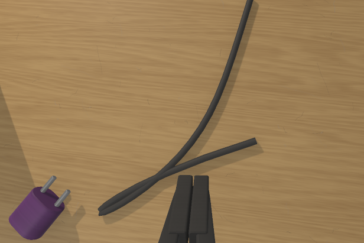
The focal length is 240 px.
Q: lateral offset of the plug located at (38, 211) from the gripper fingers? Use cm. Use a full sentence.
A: Measured sideways from the fingers, the position of the plug located at (38, 211) is 13.7 cm left.
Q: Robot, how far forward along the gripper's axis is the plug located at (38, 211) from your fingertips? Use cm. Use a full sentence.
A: In the pointing direction, the distance still to close between the jaws and the plug located at (38, 211) is 3.8 cm.
